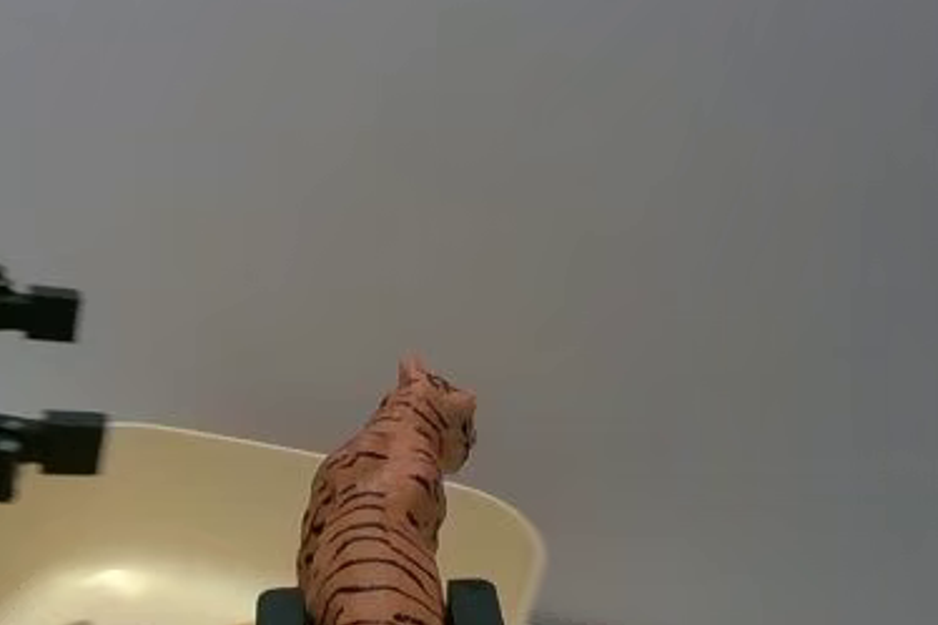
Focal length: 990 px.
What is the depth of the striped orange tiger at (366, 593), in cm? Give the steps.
Actual size ≈ 2.5 cm
Endpoints: (300, 589), (445, 598)
Size in pixels = √((445 - 300)² + (598 - 589)²) = 145 px
Depth = focal length × actual size / size in pixels = 990 × 2.5 / 145 = 17.1 cm
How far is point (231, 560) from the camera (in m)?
0.481
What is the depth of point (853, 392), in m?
0.374
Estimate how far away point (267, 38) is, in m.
0.406
